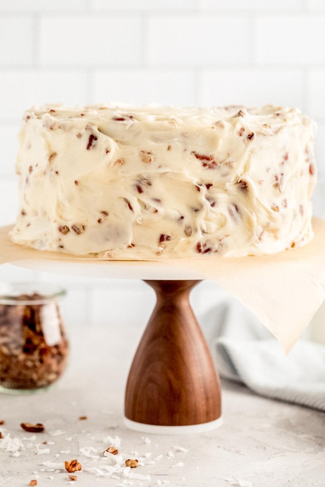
the cake stand located at 160,350 ↔ the point at 189,362 distance (millimetres): 24
the point at 181,193 ↔ the white round base of stand located at 173,428 distance (millimetres): 187
the point at 274,123 ↔ the point at 21,349 distance (millimetres): 290
